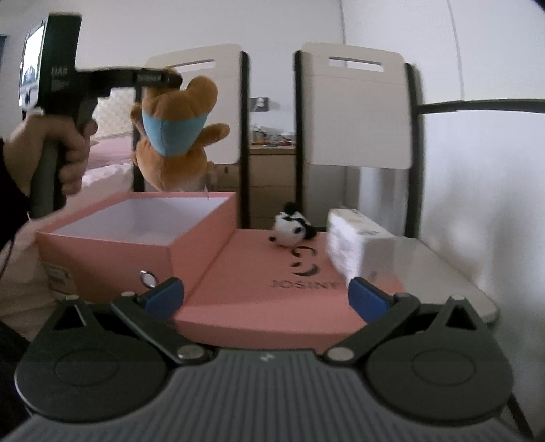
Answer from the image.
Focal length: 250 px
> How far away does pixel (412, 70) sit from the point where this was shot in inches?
about 20.5 in
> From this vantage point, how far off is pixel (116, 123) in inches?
about 53.1 in
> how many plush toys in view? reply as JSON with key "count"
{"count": 2}
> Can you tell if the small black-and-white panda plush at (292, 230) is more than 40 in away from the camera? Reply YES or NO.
NO
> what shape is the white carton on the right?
rectangular box
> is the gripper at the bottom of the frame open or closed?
open
